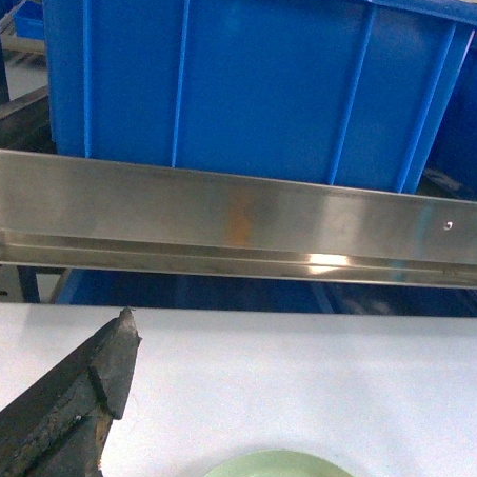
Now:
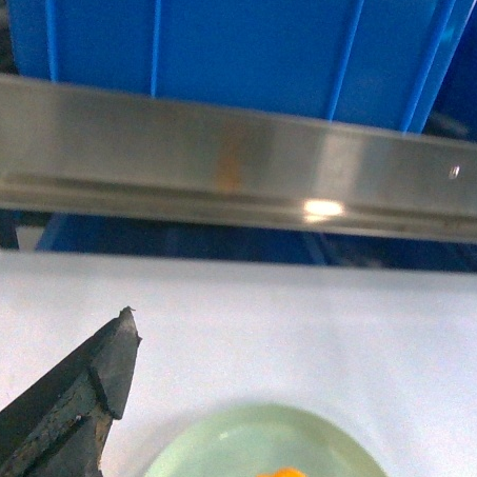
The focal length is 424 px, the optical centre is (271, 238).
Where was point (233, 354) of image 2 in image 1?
[245, 402]
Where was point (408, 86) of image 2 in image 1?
[400, 151]
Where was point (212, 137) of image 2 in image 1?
[224, 200]
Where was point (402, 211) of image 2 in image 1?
[402, 261]
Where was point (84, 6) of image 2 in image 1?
[115, 93]
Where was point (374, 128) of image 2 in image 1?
[372, 188]
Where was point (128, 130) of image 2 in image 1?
[150, 195]
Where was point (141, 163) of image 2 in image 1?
[160, 224]
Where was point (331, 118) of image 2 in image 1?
[332, 182]
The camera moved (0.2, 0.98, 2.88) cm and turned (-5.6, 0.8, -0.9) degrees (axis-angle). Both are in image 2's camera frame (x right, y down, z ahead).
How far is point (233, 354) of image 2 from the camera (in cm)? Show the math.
Same point in image 1: (245, 402)
Lens distortion: small
Without the rotation = (245, 402) rotated by (5.6, -0.8, 0.9) degrees = (238, 356)
Disparity in x = 238 - 233 = 5 px, too small to triangulate
Estimated depth ≈ 36.3 cm
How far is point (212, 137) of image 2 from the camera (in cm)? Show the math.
Same point in image 1: (224, 200)
Lens distortion: small
Without the rotation = (224, 200) rotated by (5.6, -0.8, 0.9) degrees = (218, 157)
Disparity in y = 157 - 137 = 20 px
Pixels from centre = 157 - 238 = -81 px
Depth = (focal length · move down - pixels from centre · move ahead) / disparity = (424 · 0.98 - (-81) · 2.88) / 20 = (415.52 - (-233.28)) / 20 = 648.8 / 20 = 32.4 cm
